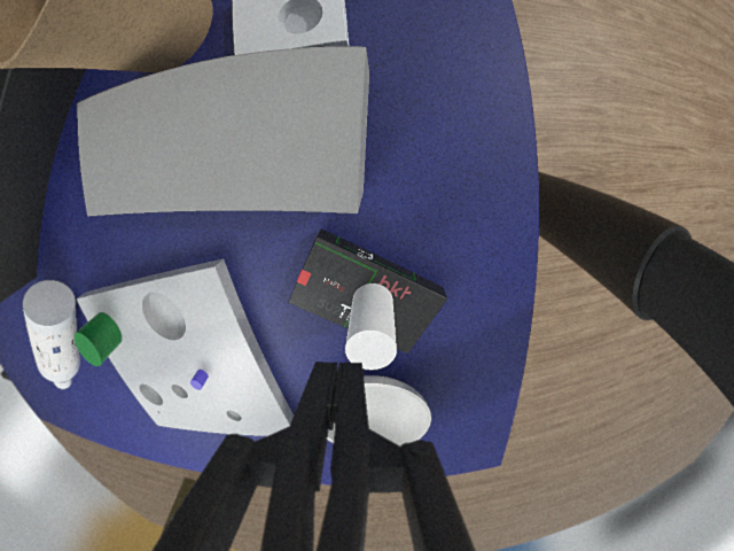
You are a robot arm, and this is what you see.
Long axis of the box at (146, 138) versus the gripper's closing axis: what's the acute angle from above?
3°.
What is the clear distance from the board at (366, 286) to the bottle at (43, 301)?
247 millimetres.
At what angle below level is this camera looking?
64°.
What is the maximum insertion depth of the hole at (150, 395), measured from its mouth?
12 millimetres.
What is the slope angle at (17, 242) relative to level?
90°.
